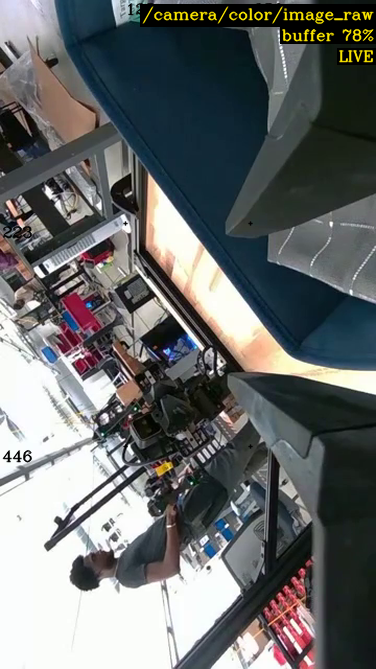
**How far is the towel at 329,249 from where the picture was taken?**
194 mm

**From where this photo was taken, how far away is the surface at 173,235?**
666 mm

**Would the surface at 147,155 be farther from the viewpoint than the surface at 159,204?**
no

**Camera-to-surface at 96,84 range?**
248 mm

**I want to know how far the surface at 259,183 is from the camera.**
79 mm

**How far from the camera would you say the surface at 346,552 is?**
34 mm

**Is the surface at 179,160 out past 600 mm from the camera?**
no

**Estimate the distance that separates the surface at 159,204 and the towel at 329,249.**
490 mm

